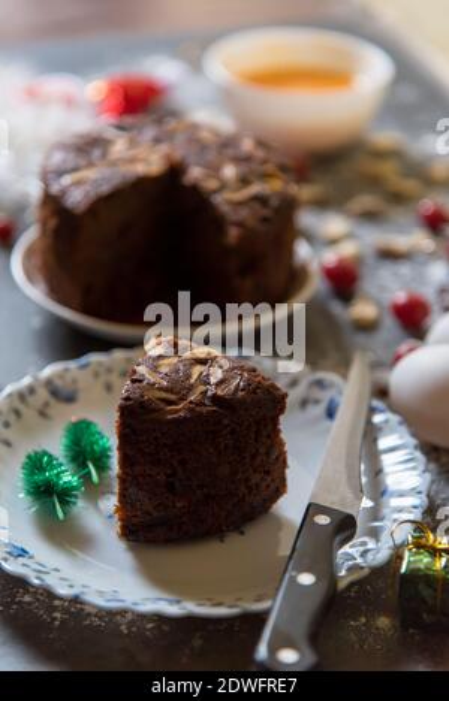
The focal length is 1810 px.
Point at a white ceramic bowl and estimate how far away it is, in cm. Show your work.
Position in the image: (300, 105)
Opposite edges: (204, 69), (383, 96)
Size in the image = sqrt((383 - 204)**2 + (96 - 69)**2) = 181 px
True size ~ 12.7 cm
Distance = focal length * true size / size in the image = 1810 * 12.7 / 181 = 127.0 cm
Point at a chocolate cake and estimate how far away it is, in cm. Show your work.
Position in the image: (163, 218)
Opposite edges: (41, 224), (292, 212)
Size in the image = sqrt((292 - 41)**2 + (224 - 212)**2) = 251 px
True size ~ 14.8 cm
Distance = focal length * true size / size in the image = 1810 * 14.8 / 251 = 106.7 cm
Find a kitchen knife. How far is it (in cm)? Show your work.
Position in the image: (319, 534)
Opposite edges: (280, 668), (367, 357)
Size in the image = sqrt((367 - 280)**2 + (668 - 357)**2) = 323 px
True size ~ 14.4 cm
Distance = focal length * true size / size in the image = 1810 * 14.4 / 323 = 80.7 cm
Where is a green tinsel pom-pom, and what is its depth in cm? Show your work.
Position in the image: (50, 483)
Opposite edges: (27, 455), (71, 508)
Size in the image = sqrt((71 - 27)**2 + (508 - 455)**2) = 69 px
True size ~ 3.3 cm
Distance = focal length * true size / size in the image = 1810 * 3.3 / 69 = 86.6 cm
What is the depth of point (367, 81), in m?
1.28
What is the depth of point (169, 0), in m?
1.57
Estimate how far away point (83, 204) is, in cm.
103.3
